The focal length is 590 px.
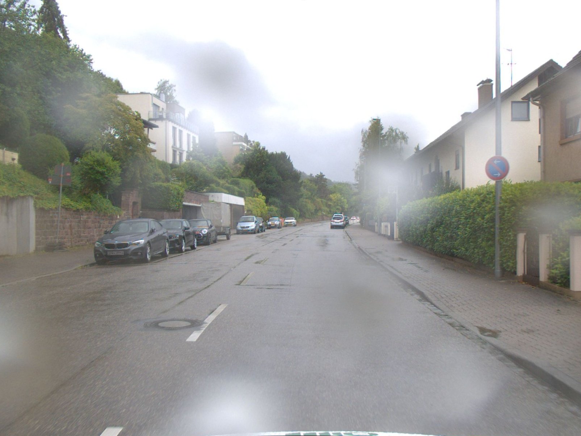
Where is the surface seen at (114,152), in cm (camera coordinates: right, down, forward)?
(-1047, -372, 3508)

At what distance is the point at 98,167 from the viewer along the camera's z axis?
2885cm

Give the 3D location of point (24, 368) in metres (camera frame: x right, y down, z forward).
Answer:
(-2.81, 1.51, 6.25)

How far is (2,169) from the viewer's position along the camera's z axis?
1166 inches

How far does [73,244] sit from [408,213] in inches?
616

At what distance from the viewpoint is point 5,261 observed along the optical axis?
866 inches

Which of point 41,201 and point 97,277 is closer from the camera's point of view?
point 97,277

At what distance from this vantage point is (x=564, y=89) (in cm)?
2151

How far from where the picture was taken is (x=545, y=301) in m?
10.2

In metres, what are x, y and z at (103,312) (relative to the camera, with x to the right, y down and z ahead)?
(-3.06, 1.47, 9.69)

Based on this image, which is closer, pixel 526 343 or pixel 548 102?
pixel 526 343

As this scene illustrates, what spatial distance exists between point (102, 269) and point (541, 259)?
13724mm

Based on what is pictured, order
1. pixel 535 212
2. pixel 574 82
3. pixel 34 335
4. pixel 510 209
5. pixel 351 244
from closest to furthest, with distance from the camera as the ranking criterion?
1. pixel 34 335
2. pixel 535 212
3. pixel 510 209
4. pixel 574 82
5. pixel 351 244

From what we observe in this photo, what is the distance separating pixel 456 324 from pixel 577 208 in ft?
21.9

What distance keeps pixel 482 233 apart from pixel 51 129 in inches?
1125

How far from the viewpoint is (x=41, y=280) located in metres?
16.2

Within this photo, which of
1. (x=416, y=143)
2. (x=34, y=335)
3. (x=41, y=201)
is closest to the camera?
(x=34, y=335)

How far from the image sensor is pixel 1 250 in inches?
908

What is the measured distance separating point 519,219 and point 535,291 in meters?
2.90

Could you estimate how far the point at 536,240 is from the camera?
42.2 feet

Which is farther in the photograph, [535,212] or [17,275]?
[17,275]

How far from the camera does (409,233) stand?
2812 cm

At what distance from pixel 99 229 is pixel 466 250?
19.9m
